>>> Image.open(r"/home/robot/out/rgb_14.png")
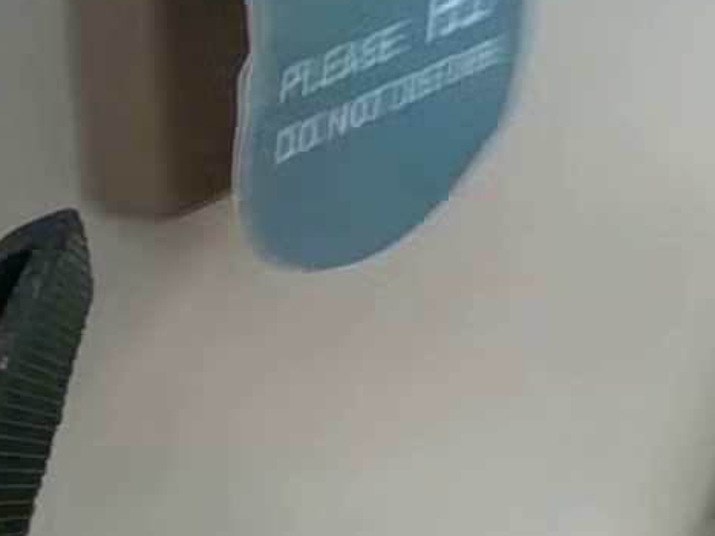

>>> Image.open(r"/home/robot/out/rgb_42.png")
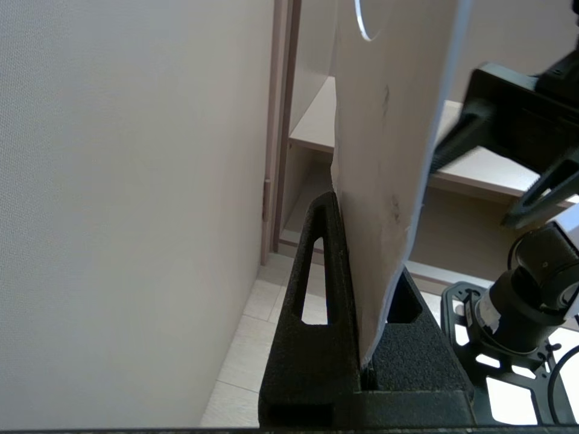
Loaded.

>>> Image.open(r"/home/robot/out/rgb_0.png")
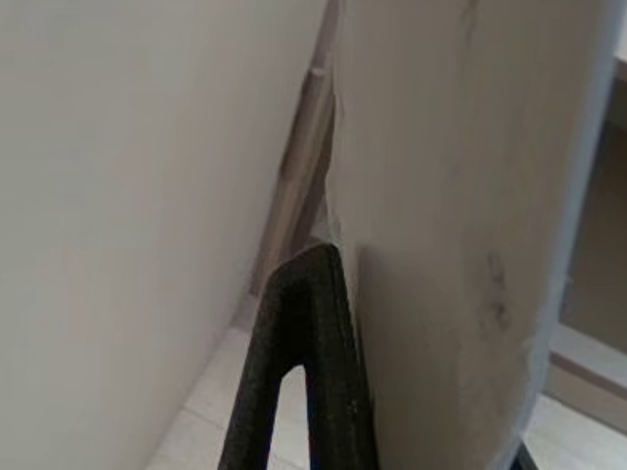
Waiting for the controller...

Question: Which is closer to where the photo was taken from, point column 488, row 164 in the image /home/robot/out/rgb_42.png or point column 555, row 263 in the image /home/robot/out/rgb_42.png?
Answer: Point column 555, row 263 in the image /home/robot/out/rgb_42.png.

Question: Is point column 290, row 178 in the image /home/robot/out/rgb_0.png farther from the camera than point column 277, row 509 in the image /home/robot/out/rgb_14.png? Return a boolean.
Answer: True

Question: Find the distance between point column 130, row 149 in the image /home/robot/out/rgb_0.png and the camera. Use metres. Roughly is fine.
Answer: 0.57 metres.

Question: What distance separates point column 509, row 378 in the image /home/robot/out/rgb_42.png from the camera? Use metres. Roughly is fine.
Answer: 0.46 metres.

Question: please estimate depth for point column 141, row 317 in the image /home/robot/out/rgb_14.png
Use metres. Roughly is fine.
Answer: 0.24 metres.

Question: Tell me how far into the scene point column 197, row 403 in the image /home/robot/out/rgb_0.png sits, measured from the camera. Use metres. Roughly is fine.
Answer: 1.05 metres.

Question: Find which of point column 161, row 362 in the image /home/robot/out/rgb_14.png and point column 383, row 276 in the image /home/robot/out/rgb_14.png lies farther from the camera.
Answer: Point column 383, row 276 in the image /home/robot/out/rgb_14.png.

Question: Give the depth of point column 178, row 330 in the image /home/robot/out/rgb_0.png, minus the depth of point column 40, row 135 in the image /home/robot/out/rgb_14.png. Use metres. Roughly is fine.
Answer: 0.69 metres.

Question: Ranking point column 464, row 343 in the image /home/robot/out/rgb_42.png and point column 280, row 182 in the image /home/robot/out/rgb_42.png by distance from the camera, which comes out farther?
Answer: Point column 280, row 182 in the image /home/robot/out/rgb_42.png.

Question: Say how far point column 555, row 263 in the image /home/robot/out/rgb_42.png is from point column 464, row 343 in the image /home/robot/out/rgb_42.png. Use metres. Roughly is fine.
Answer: 0.16 metres.

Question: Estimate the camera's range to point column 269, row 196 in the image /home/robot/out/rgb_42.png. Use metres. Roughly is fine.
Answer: 1.02 metres.

